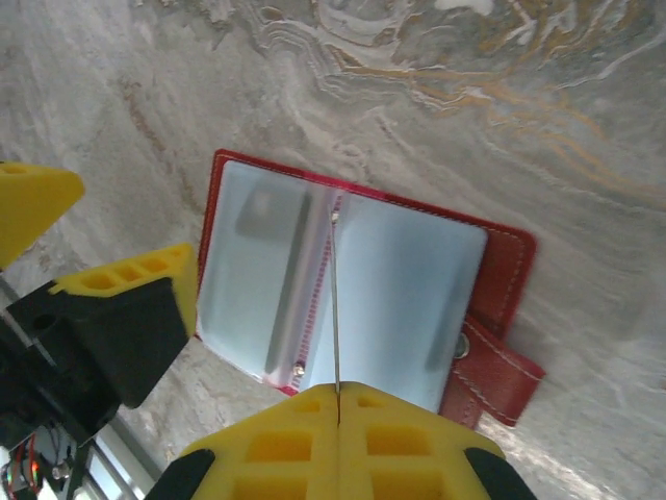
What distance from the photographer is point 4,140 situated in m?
0.383

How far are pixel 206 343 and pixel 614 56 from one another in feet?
0.689

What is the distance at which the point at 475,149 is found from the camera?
0.145 m

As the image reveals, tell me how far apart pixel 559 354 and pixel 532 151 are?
0.068 metres

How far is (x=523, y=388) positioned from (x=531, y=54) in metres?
0.109

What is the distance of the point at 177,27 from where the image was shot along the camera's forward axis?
234 mm

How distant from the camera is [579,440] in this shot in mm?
130

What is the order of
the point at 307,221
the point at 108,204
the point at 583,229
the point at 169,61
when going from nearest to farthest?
the point at 583,229
the point at 307,221
the point at 169,61
the point at 108,204

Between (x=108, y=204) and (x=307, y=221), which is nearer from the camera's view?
(x=307, y=221)

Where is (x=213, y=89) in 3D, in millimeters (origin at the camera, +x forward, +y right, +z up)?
(219, -65, 87)

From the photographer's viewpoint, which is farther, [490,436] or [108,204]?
[108,204]

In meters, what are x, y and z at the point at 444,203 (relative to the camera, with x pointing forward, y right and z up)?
(0.152, 0.041, 0.017)

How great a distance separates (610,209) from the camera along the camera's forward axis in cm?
12.3

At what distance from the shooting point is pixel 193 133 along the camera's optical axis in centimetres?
23.0

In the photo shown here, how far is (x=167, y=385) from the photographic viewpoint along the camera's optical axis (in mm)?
255

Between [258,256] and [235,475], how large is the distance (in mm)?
151

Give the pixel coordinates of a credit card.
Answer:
(334,302)

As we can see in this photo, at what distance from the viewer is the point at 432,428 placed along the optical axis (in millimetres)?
70
